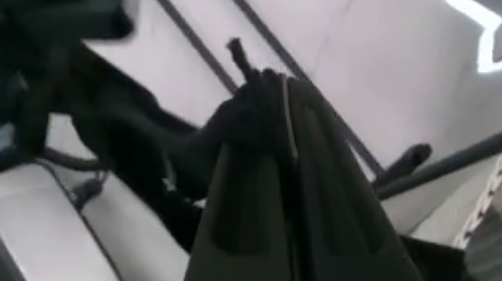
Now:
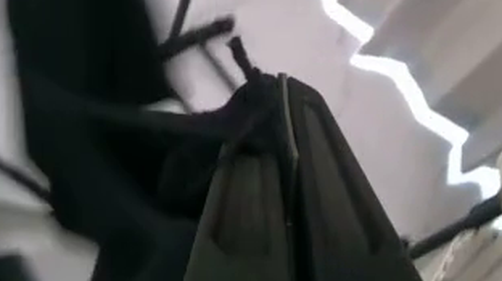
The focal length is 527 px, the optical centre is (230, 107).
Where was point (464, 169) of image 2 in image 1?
[496, 58]
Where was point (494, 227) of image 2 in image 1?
out of view
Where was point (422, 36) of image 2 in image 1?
out of view
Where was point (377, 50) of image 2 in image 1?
out of view
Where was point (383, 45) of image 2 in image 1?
out of view
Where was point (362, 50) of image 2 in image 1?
out of view
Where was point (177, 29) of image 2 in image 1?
out of view
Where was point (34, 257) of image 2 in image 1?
out of view
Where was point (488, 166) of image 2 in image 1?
out of view
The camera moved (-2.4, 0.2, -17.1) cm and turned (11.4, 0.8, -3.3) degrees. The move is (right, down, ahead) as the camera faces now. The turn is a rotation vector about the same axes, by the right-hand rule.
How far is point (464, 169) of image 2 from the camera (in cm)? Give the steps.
Same point in image 1: (496, 58)
Lens distortion: small
With the camera's turn undone = (496, 58) rotated by (-11.4, -0.8, 3.3) degrees = (487, 178)
Disparity in x = 487 - 464 = 23 px
Pixels from centre = 487 - 230 = 257 px
Depth = (focal length × move right - pixels from centre × move ahead) / disparity = (527 × (-2.4) - 257 × (-17.1)) / 23 = (-1264.8 - (-4394.7)) / 23 = 3129.9 / 23 = 136.1 cm
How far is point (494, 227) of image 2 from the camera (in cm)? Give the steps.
Same point in image 1: out of view, so can't triangulate
Depth by eye ≈ 77.7 cm
